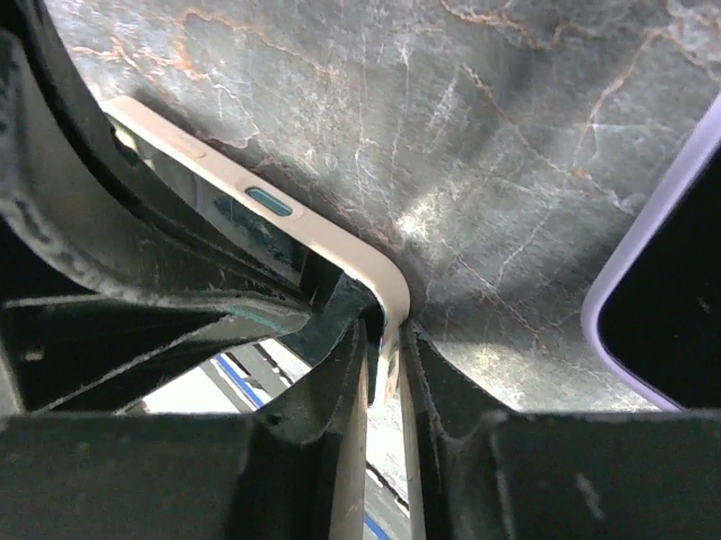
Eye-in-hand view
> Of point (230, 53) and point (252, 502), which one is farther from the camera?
point (230, 53)
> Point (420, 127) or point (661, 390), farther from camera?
point (420, 127)
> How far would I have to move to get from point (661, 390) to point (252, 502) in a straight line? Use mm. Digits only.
76
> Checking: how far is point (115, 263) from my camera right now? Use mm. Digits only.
76
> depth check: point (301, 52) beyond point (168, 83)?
no
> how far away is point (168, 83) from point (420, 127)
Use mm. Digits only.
110
